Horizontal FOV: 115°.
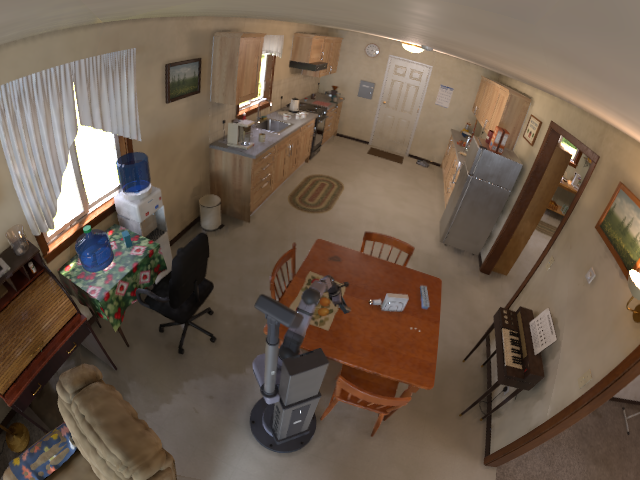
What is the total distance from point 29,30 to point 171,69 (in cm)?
197.6

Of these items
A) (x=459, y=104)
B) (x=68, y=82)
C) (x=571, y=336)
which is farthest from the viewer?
(x=459, y=104)

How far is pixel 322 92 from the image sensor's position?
6.39 metres

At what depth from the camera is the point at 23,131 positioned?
1.18 m

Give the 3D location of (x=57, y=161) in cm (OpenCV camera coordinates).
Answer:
(-171.2, -51.2, 153.5)

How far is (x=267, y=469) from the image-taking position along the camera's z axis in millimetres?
1734

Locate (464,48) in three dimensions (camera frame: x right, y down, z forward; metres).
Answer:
(0.454, -0.602, 0.803)

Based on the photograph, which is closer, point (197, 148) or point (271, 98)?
point (197, 148)

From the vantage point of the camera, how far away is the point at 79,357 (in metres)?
2.02

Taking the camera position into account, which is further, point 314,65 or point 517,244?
point 314,65

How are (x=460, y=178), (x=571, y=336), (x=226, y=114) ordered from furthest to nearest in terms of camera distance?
(x=460, y=178), (x=226, y=114), (x=571, y=336)

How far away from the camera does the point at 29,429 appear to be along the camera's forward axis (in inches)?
54.53

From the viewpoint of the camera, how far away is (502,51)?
440 mm

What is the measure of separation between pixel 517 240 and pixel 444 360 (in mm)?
1921

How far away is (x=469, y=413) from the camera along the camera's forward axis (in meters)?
2.22

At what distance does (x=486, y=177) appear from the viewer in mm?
3392

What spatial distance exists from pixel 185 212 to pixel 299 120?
220.4 centimetres

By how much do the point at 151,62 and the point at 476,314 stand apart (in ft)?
13.17

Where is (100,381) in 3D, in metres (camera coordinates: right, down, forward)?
(-1.024, 0.660, 1.135)

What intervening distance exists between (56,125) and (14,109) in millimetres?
336

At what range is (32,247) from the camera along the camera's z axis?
4.560 ft

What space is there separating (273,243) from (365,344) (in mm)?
2042

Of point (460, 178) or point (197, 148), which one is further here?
point (460, 178)
